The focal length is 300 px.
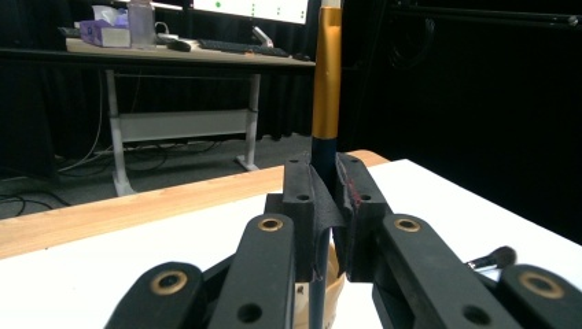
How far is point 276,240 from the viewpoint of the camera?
0.066 meters

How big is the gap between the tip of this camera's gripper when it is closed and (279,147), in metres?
2.235

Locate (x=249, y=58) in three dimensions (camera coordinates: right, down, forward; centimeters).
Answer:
(-17.8, -44.8, 124.1)

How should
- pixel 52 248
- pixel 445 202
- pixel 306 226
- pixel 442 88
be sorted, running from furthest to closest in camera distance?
pixel 442 88, pixel 445 202, pixel 52 248, pixel 306 226

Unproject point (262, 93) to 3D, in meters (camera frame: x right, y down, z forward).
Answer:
(-0.207, -0.515, 2.141)

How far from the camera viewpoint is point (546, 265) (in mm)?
370

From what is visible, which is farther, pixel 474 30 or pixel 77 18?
pixel 77 18

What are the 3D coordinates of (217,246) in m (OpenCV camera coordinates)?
(-0.081, 0.088, 0.324)

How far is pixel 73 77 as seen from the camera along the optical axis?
1.466m

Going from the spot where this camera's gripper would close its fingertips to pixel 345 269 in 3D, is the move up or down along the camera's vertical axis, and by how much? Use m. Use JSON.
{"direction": "down", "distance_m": 0.022}

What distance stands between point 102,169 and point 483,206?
6.091 ft

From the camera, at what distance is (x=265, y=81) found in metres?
2.107

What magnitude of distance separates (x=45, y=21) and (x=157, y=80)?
0.512m

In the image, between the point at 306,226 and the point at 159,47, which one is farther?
the point at 159,47

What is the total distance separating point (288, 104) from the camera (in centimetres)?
232.3

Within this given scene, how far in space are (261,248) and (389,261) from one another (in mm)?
29

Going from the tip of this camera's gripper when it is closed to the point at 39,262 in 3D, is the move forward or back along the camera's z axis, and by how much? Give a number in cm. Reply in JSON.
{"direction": "forward", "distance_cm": 15.9}

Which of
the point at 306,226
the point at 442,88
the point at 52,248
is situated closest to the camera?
the point at 306,226

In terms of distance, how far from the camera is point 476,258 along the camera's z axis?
1.197 feet

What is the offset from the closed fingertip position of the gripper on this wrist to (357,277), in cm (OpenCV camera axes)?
(0.9, 2.4, -3.1)

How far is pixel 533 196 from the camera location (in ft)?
3.198

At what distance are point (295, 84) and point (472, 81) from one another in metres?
1.363

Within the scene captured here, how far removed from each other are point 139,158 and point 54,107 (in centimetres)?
50.4

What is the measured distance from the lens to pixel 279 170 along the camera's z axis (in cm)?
53.9

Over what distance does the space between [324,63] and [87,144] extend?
1908mm

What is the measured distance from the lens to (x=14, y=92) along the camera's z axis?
1151mm

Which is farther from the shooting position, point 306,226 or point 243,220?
point 243,220
